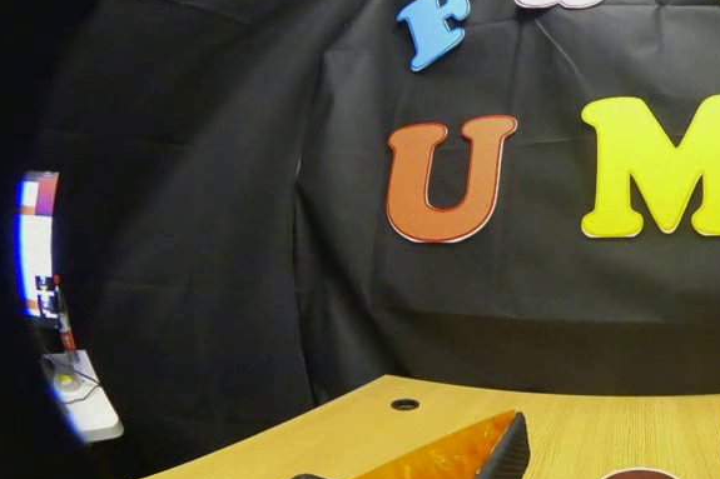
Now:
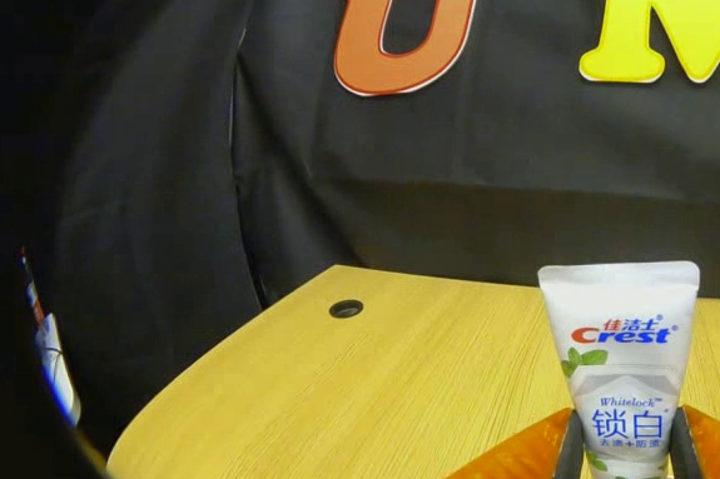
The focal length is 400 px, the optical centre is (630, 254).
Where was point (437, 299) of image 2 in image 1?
[480, 403]
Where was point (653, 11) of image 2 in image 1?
[631, 177]
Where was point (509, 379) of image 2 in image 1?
[543, 452]
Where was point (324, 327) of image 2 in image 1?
[383, 417]
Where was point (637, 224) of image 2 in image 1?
[634, 342]
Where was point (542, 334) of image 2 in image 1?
[566, 425]
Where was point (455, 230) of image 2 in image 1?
[492, 351]
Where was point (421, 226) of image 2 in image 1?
[464, 348]
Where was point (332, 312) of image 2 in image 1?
[393, 406]
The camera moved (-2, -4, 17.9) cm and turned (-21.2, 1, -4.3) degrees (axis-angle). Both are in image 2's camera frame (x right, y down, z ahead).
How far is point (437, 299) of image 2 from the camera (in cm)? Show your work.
Match in image 1: (480, 403)
Lens distortion: too large to triangulate
Depth ≈ 53.2 cm
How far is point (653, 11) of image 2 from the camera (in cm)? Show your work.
Match in image 1: (631, 177)
Lens distortion: too large to triangulate
Depth ≈ 44.6 cm
